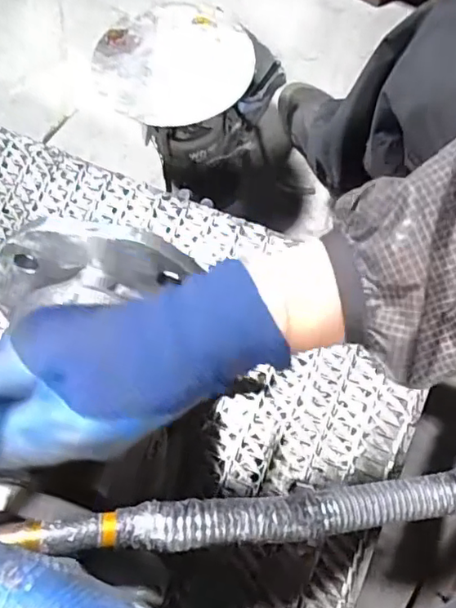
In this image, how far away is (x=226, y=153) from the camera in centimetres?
70.3

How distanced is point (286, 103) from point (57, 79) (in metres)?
0.366

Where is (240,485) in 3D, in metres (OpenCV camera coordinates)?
(0.011, 0.151, 0.467)

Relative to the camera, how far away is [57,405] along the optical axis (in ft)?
0.743

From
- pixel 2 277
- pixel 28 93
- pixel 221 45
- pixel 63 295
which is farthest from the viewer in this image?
pixel 28 93

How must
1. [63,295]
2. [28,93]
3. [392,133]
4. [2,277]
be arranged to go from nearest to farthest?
1. [63,295]
2. [2,277]
3. [392,133]
4. [28,93]

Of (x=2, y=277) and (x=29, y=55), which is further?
(x=29, y=55)

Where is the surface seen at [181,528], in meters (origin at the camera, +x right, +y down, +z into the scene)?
(-0.020, 0.100, 0.251)

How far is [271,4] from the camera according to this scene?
960 millimetres

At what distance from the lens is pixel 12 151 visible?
617 millimetres

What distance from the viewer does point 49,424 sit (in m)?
0.227

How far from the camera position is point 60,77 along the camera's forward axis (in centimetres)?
91.9

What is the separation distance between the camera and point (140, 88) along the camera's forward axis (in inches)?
23.35

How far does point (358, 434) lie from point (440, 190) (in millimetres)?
301

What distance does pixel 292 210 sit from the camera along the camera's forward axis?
797 millimetres

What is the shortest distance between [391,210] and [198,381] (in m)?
0.107

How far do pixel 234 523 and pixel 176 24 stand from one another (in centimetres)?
55.4

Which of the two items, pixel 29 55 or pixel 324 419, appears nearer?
pixel 324 419

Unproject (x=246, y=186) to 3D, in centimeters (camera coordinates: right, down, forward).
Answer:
(2.5, -15.7, 76.6)

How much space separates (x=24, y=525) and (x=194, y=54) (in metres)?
0.511

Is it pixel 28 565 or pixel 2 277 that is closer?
pixel 28 565

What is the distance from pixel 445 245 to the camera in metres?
0.236

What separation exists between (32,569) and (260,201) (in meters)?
0.622
